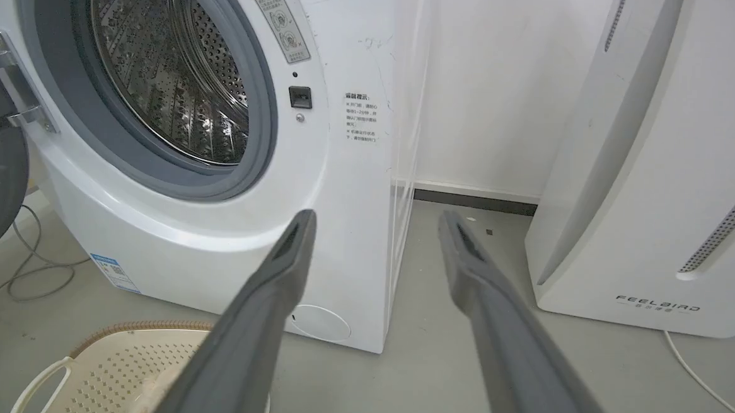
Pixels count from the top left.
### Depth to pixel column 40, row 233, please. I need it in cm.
It's about 86.9 cm away.

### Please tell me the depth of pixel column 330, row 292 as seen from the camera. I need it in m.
Somewhere near 0.481 m.

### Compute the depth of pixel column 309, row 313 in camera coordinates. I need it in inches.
Somewhere near 21.1 in.

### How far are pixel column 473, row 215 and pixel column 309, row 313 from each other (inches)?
Looks like 22.6 in.

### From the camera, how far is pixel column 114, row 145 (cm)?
About 45.1 cm.

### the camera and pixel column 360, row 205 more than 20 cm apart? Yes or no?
Yes

